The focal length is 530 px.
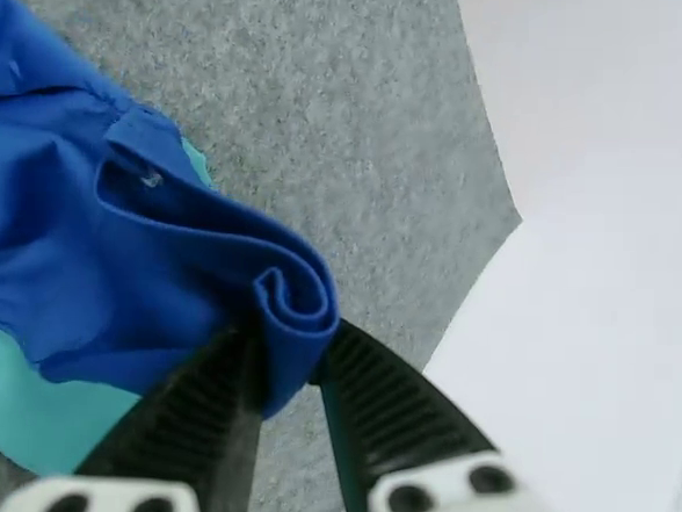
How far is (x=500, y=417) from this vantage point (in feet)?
1.556

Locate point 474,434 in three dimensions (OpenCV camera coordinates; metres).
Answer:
(0.023, 0.030, 0.091)

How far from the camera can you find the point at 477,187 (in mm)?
503

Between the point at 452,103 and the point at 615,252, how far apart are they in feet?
0.741

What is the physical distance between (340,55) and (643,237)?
0.357m

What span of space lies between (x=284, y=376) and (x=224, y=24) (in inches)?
8.17

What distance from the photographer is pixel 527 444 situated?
454 mm

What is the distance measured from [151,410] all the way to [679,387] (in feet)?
1.495

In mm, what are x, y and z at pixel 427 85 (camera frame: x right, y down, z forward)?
(66, -130, 402)

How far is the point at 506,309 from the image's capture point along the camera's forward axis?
0.530 meters

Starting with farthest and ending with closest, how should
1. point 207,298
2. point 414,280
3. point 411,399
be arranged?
point 414,280, point 207,298, point 411,399

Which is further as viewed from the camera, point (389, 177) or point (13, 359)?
point (389, 177)

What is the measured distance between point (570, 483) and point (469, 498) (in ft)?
1.347

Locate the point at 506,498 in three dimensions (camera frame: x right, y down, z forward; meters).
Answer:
(0.023, 0.034, 0.076)

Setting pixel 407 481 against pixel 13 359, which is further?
pixel 13 359

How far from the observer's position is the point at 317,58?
0.317 metres

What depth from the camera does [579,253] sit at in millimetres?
531

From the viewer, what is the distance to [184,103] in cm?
26.2

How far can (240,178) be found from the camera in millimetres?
299

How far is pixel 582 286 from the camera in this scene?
511 mm

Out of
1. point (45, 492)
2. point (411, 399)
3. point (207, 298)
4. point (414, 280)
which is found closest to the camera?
point (45, 492)

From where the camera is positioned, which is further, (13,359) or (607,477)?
(607,477)

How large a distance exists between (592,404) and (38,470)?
1.335ft
